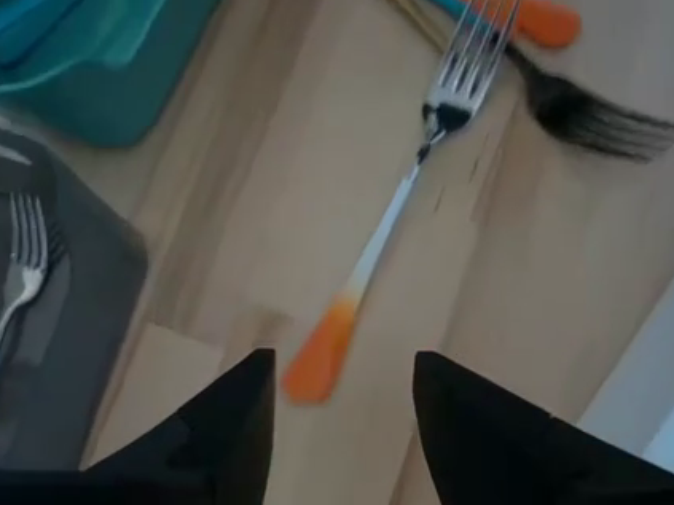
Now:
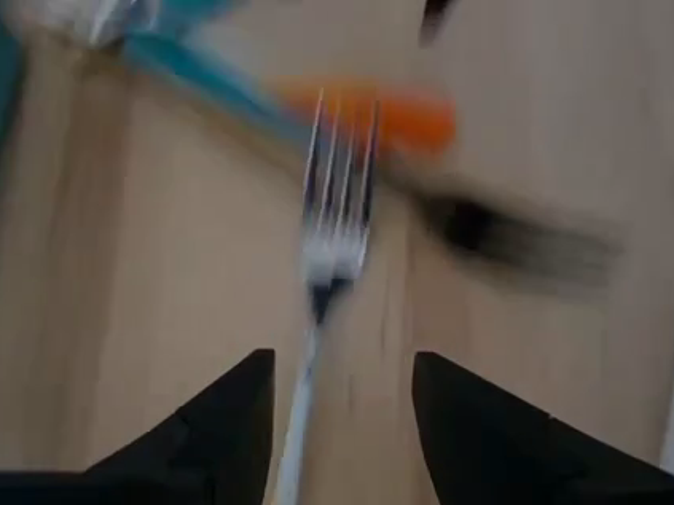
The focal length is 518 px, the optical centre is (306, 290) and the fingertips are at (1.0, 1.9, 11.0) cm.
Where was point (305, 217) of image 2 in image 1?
[442, 65]
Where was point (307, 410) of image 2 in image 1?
[403, 202]
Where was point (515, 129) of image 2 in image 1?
[625, 47]
